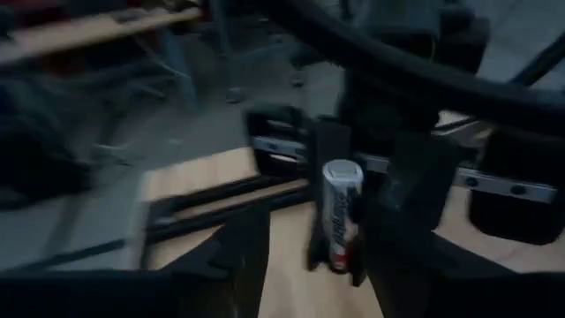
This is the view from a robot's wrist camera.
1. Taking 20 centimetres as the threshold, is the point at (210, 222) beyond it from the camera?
Yes
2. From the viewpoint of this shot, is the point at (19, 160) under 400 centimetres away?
Yes
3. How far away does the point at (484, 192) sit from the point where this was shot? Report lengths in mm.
Its depth is about 147 millimetres.
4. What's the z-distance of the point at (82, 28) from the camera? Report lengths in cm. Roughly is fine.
Around 219 centimetres.
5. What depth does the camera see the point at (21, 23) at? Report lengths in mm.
It's 2521 millimetres away.
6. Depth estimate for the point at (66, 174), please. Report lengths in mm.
Roughly 1826 millimetres.
